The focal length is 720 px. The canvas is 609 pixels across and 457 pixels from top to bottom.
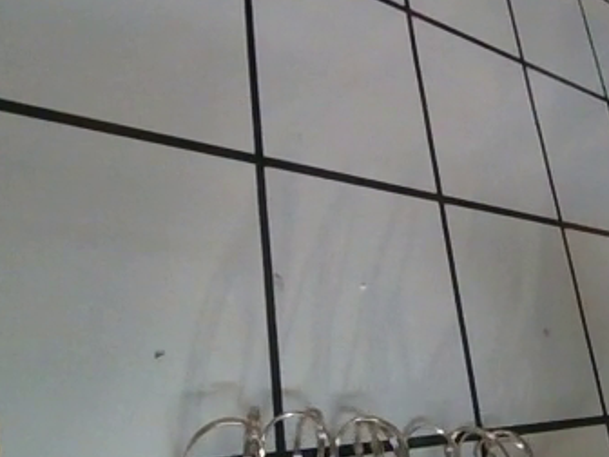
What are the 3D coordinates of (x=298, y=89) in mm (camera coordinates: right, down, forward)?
(-2, -55, 283)

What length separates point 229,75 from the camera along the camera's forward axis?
262mm

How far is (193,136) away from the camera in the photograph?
0.243 metres

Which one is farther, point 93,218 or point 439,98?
point 439,98

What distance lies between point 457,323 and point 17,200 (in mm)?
183

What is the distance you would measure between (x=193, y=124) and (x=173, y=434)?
10.0 cm

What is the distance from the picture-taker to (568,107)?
1.414 ft

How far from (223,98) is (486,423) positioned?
0.167 meters

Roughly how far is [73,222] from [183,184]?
4.1 cm

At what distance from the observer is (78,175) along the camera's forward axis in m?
0.213

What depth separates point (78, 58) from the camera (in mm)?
223

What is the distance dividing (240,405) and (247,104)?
10.6cm

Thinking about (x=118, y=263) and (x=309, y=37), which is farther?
(x=309, y=37)

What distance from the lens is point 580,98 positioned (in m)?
0.446

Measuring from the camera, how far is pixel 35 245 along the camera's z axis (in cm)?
19.9

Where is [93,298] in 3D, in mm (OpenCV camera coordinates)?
(-59, 19, 206)

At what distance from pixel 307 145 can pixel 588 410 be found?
19.2 centimetres

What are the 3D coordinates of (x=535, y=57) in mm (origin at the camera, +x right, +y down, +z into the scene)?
(142, -105, 425)

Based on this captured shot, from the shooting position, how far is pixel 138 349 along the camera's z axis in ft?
0.690

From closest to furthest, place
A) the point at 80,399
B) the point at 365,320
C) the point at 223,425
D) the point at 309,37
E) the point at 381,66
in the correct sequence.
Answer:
1. the point at 80,399
2. the point at 223,425
3. the point at 365,320
4. the point at 309,37
5. the point at 381,66

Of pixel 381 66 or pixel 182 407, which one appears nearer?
pixel 182 407

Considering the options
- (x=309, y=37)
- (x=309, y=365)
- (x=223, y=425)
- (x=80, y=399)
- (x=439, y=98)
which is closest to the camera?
(x=80, y=399)

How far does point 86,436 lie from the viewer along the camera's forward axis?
0.194m
